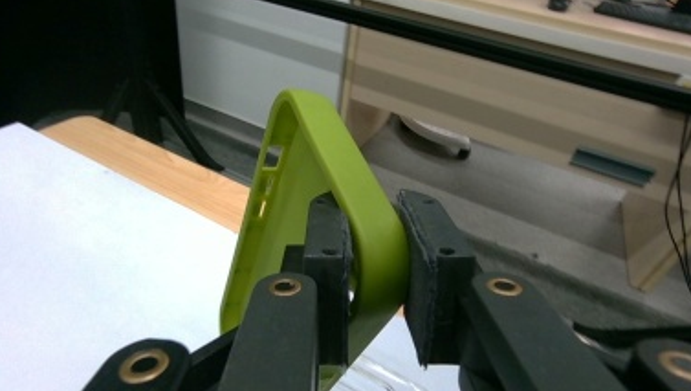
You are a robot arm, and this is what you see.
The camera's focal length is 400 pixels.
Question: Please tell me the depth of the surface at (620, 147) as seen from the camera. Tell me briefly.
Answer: Depth: 116.9 centimeters.

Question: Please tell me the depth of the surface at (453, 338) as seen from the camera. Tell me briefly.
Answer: Depth: 7.8 centimeters.

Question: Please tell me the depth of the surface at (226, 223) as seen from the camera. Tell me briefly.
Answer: Depth: 49.6 centimeters.

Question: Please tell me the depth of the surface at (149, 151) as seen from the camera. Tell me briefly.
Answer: Depth: 59.4 centimeters.

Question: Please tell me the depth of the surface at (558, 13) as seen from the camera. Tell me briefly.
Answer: Depth: 112.9 centimeters.

